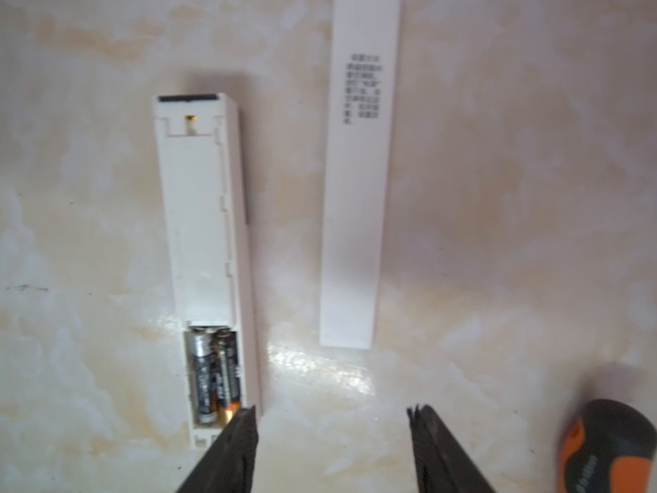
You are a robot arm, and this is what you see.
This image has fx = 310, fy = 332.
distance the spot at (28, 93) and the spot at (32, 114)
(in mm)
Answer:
9 millimeters.
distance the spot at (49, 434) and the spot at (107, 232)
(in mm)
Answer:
119 millimeters.
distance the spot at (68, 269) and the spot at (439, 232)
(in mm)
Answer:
189 millimeters.
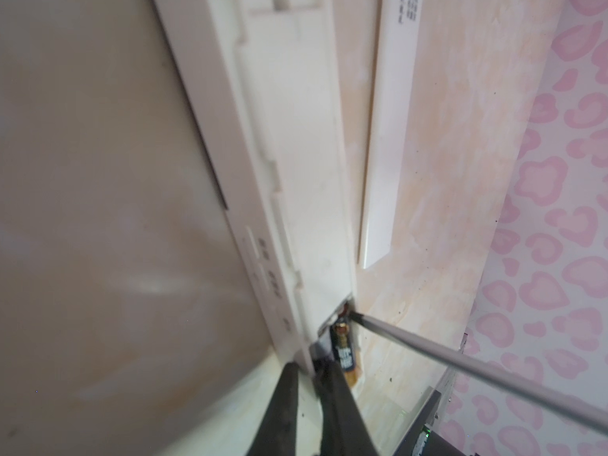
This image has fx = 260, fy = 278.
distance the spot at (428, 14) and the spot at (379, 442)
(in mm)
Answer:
330 millimeters.
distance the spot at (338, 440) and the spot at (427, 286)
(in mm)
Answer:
213 millimeters.
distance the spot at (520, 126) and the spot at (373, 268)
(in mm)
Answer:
449 millimeters.
